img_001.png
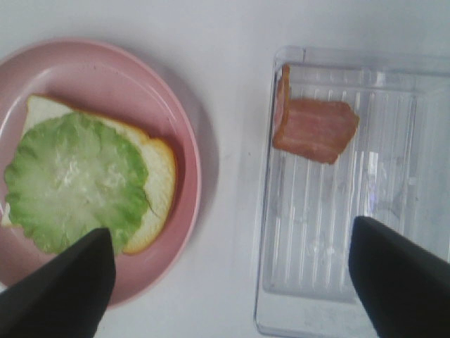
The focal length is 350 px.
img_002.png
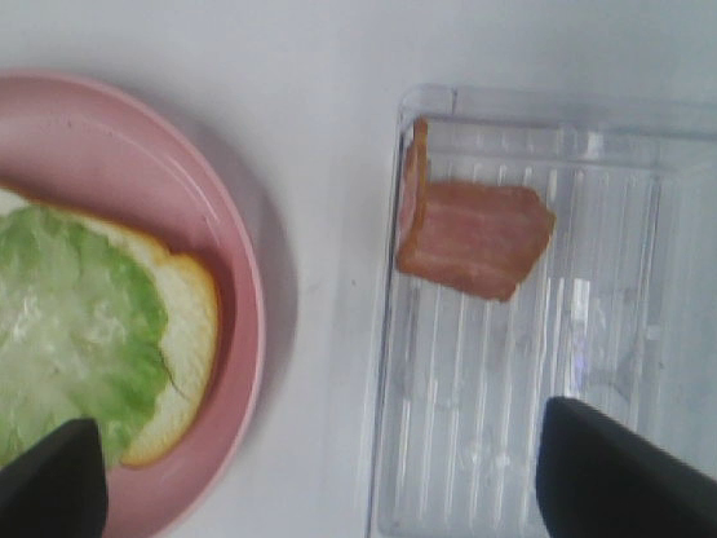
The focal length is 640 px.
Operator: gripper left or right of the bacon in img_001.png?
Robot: left
